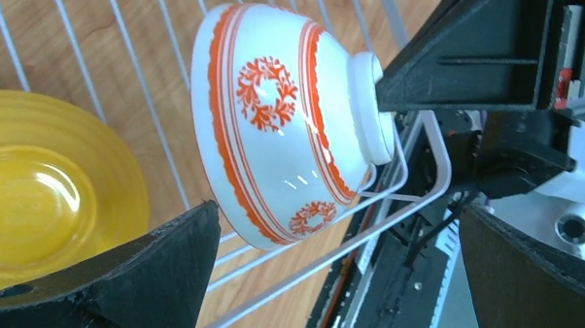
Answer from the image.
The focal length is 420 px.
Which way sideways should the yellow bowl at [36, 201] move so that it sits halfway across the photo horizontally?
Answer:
right
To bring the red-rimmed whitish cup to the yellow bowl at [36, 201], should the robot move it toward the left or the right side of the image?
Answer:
left
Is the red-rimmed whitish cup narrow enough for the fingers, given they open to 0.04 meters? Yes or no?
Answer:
no
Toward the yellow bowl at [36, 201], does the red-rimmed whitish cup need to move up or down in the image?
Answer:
down
